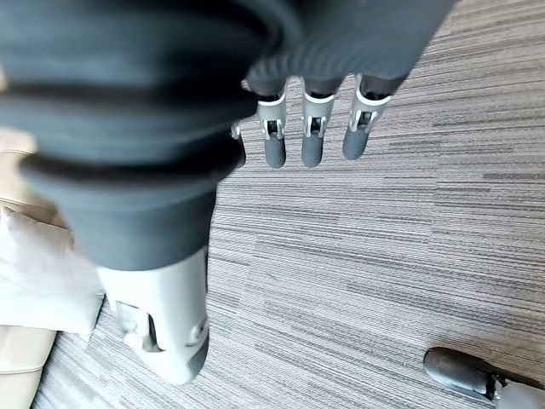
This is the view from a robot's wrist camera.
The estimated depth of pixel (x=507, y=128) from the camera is 58.8 centimetres.
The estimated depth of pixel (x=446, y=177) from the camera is 62.0 centimetres.
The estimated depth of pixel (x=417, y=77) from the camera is 72.1 centimetres.
